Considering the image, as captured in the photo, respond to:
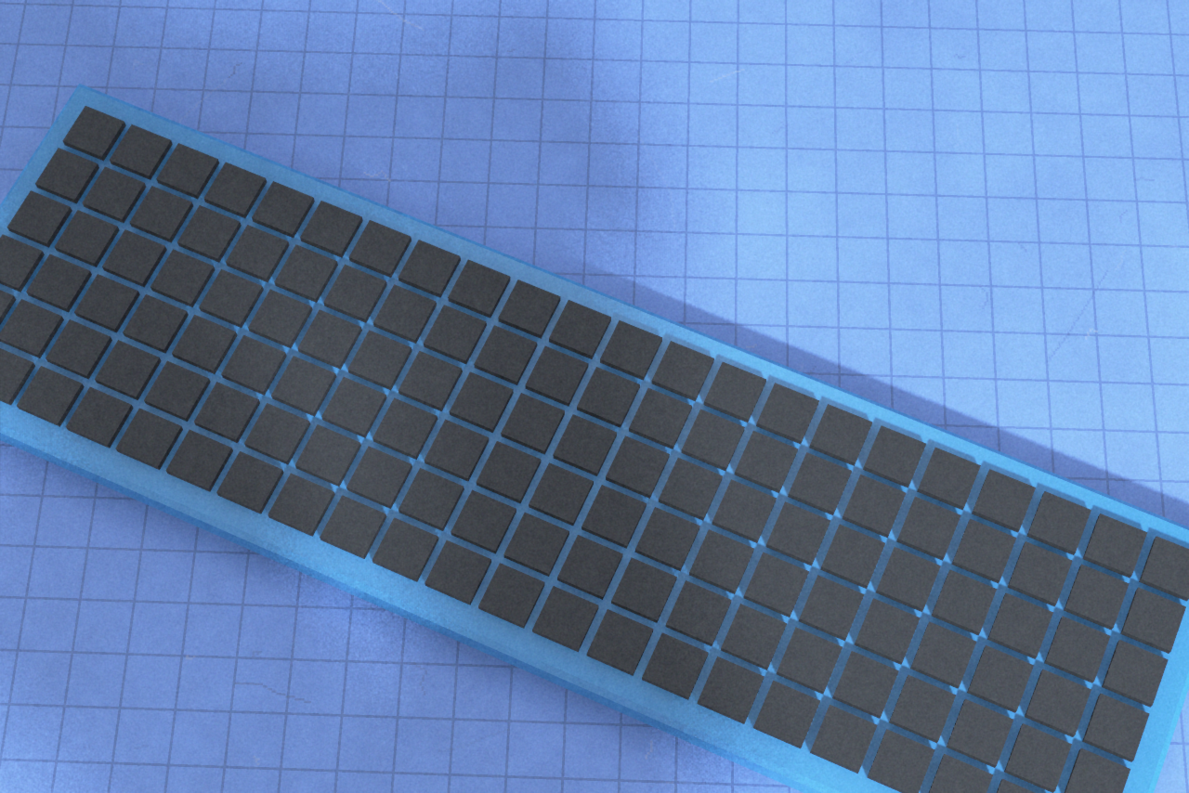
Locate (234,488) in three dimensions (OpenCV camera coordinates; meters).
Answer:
(-0.118, 0.030, 0.639)

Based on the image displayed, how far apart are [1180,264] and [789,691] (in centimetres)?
21.6

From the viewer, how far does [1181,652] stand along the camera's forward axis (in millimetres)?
618

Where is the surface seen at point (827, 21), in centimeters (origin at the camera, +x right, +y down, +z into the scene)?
(8.7, -14.0, 73.0)

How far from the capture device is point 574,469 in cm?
64.4

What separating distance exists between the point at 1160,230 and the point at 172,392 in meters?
0.350

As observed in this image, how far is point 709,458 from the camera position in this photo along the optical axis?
0.642 meters

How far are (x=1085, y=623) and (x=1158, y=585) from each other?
0.088ft

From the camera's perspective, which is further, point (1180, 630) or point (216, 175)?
point (216, 175)

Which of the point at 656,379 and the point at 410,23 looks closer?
the point at 656,379

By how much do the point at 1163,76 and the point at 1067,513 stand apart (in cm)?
18.7

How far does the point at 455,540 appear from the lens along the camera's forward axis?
634 mm

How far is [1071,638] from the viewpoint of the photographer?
617 millimetres

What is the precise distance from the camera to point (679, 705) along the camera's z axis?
2.008 ft

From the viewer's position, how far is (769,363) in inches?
25.94

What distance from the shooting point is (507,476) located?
2.099ft

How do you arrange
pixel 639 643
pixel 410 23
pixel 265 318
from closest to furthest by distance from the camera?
1. pixel 639 643
2. pixel 265 318
3. pixel 410 23
